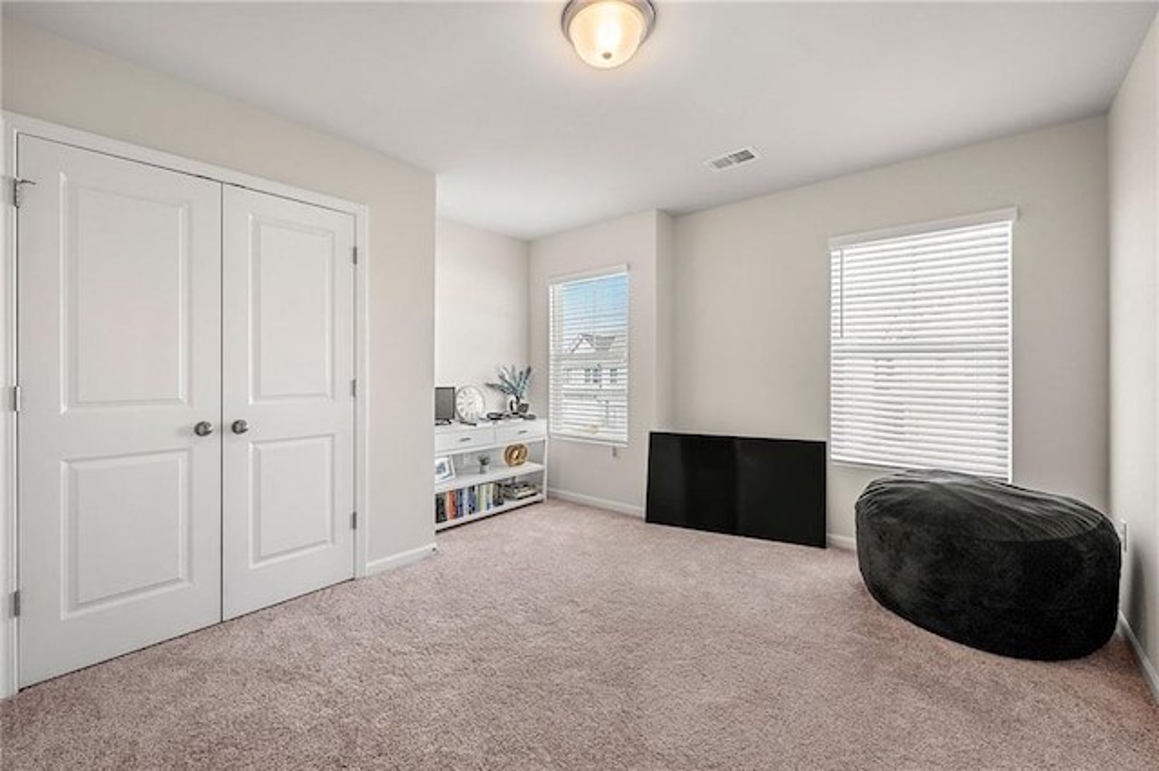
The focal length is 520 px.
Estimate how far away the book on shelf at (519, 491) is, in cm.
473.4
